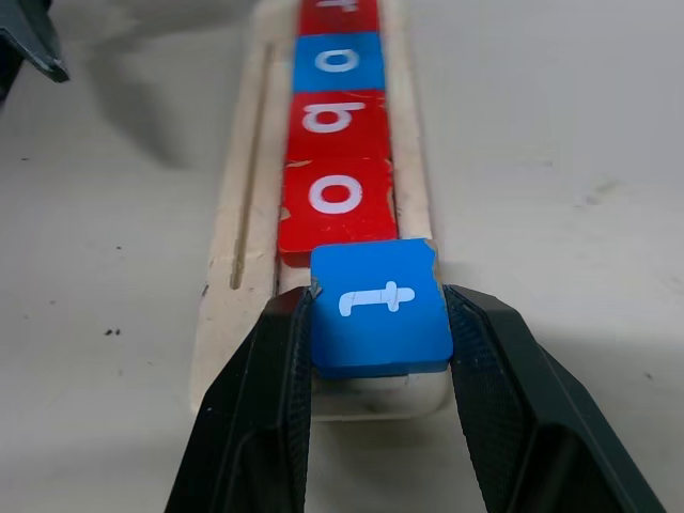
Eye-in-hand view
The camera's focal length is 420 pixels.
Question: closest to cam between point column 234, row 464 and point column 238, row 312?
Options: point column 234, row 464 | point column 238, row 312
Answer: point column 234, row 464

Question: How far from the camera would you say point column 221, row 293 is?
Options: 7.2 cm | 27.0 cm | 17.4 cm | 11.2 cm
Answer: 11.2 cm

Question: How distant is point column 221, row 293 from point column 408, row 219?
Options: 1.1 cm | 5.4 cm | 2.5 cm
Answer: 5.4 cm

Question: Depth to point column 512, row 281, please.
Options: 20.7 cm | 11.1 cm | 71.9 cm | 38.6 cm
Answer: 11.1 cm

